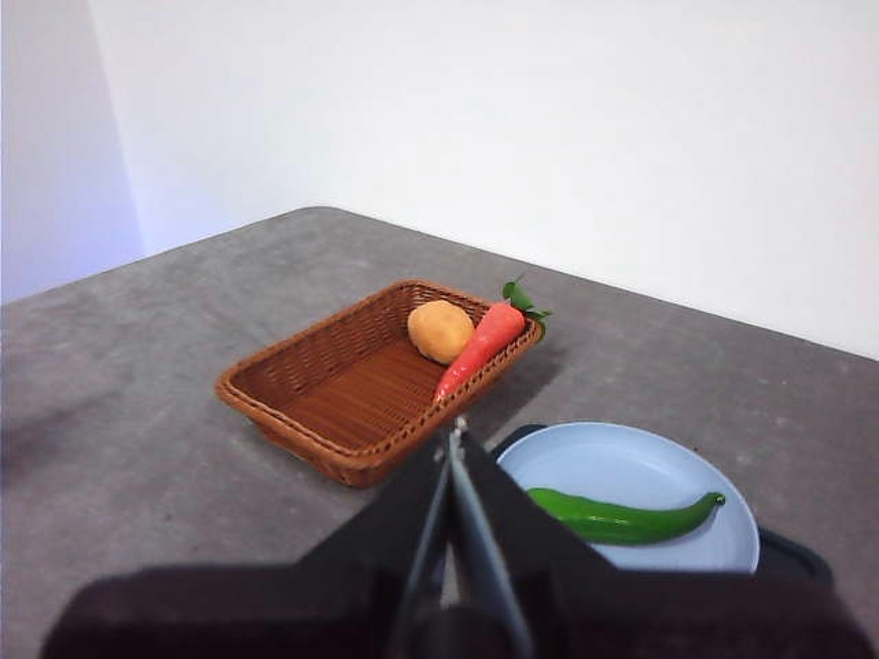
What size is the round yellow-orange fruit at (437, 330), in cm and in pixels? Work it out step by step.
Physical size ≈ 6.2 cm
Edge pixels: (424, 356), (451, 304)
Apparent size = √((451 − 424)² + (356 − 304)²) = 59 px
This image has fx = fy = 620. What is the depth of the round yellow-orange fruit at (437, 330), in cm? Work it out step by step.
Distance from the camera = focal length × physical size / apparent size = 620 × 6.2 / 59 = 65.2 cm
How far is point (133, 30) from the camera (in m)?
1.205
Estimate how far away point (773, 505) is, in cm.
50.9
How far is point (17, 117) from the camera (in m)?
1.190
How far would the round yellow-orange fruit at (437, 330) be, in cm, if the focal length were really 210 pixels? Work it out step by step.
Distance from the camera = focal length × physical size / apparent size = 210 × 6.2 / 59 = 22.1 cm
